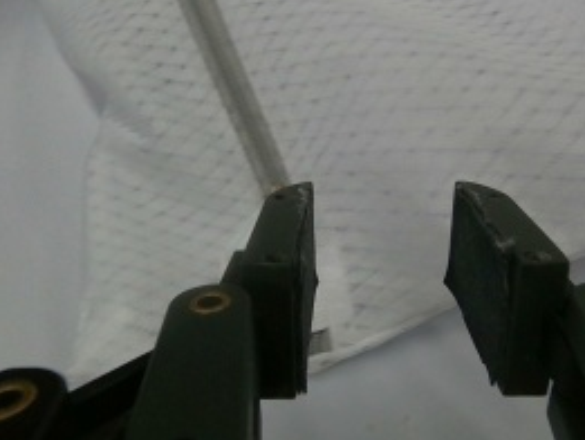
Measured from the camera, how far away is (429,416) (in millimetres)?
130

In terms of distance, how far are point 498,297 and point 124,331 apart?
0.125 meters

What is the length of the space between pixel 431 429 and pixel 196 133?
0.128 m

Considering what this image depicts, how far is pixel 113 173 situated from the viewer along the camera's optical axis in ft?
0.624

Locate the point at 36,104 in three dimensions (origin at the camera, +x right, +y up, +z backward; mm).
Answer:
(-117, 54, -241)

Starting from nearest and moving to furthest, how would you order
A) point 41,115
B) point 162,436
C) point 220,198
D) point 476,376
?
point 162,436 < point 476,376 < point 220,198 < point 41,115

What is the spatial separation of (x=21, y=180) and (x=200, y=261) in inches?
4.04

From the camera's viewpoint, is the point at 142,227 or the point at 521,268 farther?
the point at 142,227

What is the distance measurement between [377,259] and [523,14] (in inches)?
4.71

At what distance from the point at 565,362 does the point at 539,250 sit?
16 mm

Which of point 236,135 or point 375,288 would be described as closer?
point 375,288

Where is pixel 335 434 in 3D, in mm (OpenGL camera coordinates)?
(12, -59, -135)

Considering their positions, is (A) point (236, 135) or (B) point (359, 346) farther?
(A) point (236, 135)

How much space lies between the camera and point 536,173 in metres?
0.141

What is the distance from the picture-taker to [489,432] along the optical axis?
12.3cm

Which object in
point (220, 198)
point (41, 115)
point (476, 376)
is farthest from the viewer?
point (41, 115)

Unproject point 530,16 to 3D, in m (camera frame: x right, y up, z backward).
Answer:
(0.093, 0.080, -0.179)

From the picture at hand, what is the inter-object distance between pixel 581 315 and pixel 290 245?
0.044 meters

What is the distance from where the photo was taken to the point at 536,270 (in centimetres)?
6.8

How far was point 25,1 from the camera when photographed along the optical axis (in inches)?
11.18

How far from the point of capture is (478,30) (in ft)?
0.593

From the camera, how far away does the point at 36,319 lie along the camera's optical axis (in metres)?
0.185

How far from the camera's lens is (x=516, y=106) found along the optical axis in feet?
0.502
